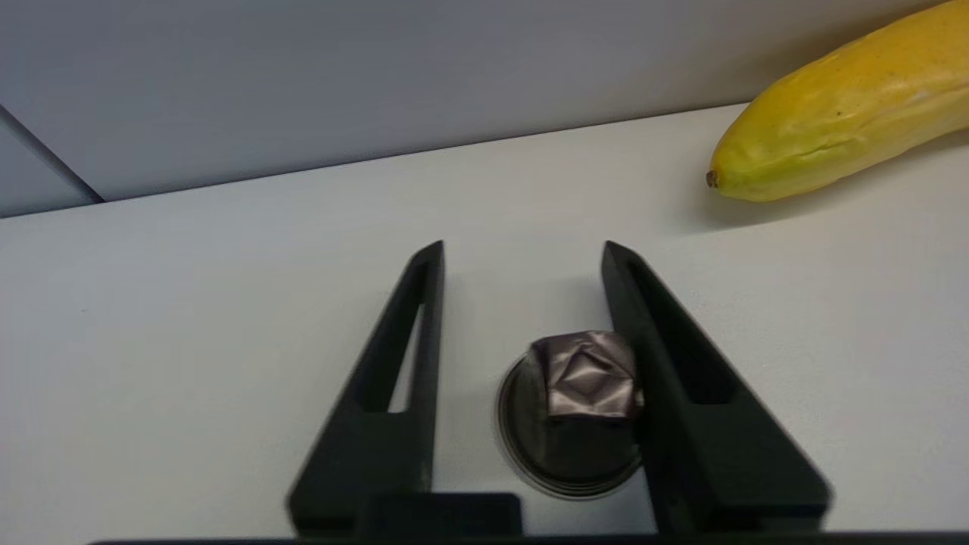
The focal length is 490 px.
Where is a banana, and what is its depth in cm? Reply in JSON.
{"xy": [841, 114], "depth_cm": 12.3}
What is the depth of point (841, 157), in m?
0.127
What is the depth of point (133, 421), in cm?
12.4
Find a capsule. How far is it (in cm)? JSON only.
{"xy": [579, 412], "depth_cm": 8.3}
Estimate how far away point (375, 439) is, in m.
0.070
